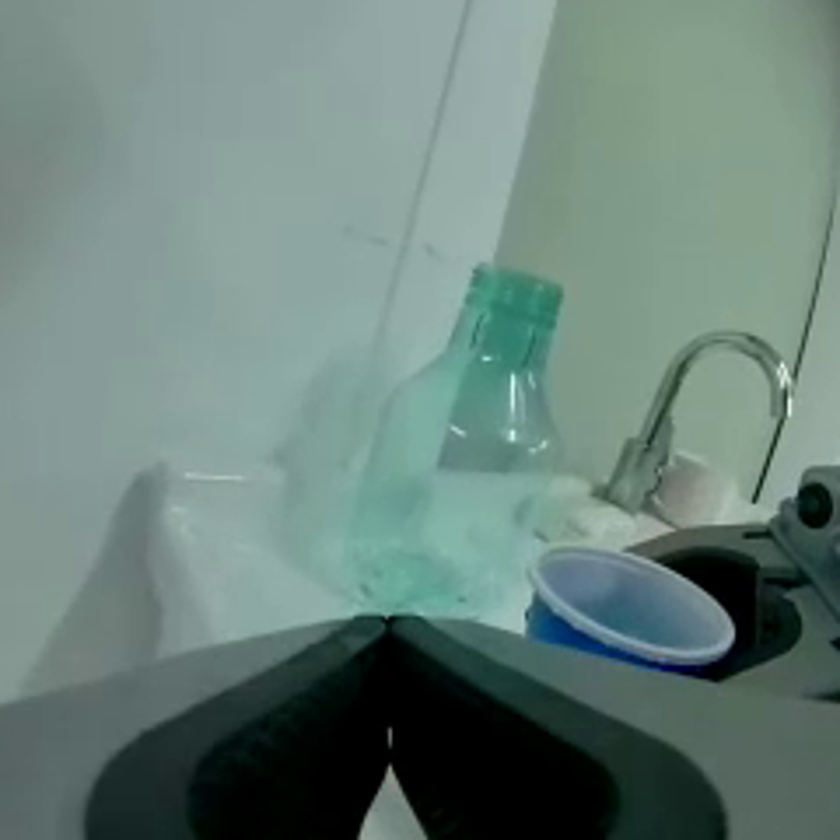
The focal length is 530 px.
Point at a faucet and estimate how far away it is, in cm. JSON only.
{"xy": [642, 460], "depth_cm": 57.3}
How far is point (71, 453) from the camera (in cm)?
33.6
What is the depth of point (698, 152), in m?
0.90
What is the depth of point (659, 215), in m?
0.86
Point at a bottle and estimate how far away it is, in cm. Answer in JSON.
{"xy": [463, 460], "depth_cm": 33.5}
